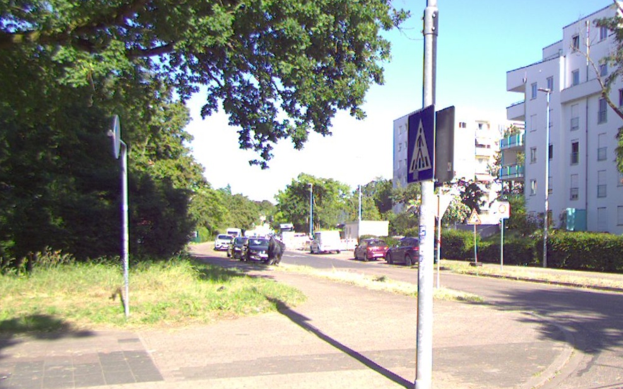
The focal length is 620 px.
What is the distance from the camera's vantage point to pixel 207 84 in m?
22.5

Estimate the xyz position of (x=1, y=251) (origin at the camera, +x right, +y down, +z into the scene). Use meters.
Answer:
(-11.30, 2.08, 24.46)

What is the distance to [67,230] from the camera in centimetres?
2527

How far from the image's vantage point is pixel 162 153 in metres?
48.2

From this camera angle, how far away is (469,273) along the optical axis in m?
24.8

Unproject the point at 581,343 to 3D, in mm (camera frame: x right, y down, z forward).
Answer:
(4158, 2204, 9052)

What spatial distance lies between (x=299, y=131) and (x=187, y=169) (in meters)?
26.9

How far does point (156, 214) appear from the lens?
2906 centimetres

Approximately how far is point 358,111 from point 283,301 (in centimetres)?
840

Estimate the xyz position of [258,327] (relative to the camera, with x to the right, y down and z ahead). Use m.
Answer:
(-0.82, 2.04, 9.93)

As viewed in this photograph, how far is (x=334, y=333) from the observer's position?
9647 mm

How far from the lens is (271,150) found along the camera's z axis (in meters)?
22.8

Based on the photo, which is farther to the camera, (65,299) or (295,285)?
(295,285)

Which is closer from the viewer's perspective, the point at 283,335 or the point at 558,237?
the point at 283,335

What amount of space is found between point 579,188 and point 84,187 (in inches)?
1431

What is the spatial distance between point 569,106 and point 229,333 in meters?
47.0

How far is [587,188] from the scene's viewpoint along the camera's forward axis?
47.0m

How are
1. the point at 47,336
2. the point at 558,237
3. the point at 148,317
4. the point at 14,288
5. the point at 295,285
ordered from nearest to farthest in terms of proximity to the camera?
1. the point at 47,336
2. the point at 148,317
3. the point at 14,288
4. the point at 295,285
5. the point at 558,237

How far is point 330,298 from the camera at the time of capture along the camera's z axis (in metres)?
13.6

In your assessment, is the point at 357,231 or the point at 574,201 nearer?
the point at 574,201

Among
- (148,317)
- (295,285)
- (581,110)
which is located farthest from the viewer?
(581,110)

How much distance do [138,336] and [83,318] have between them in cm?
171

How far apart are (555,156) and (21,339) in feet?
159
